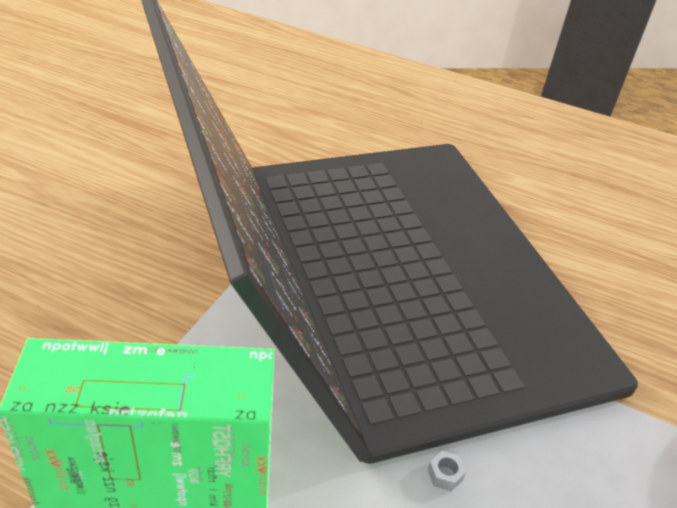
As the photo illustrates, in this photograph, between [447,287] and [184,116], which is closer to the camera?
[184,116]

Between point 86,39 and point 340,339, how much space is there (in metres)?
0.525

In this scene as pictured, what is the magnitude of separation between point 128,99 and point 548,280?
449mm

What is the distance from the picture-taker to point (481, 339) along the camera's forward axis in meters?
0.505

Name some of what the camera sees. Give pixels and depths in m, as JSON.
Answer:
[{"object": "nut", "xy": [450, 463], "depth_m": 0.438}, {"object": "laptop", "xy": [392, 284], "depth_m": 0.540}]

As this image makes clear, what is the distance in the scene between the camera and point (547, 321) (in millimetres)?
526

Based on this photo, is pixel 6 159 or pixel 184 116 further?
pixel 6 159

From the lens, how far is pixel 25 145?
0.651 meters

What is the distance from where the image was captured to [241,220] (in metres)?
0.360

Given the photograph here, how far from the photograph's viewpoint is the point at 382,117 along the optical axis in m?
0.742

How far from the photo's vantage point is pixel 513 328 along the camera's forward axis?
517 mm

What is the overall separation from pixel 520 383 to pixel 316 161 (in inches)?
11.07

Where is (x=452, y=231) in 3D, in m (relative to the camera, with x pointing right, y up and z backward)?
(0.095, 0.019, -0.593)

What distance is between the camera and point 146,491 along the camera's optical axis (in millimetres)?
280

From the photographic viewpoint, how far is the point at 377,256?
1.837ft

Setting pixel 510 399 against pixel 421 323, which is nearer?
pixel 510 399

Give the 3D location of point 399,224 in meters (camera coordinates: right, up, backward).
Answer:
(0.051, 0.024, -0.593)

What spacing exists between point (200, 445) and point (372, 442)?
196mm
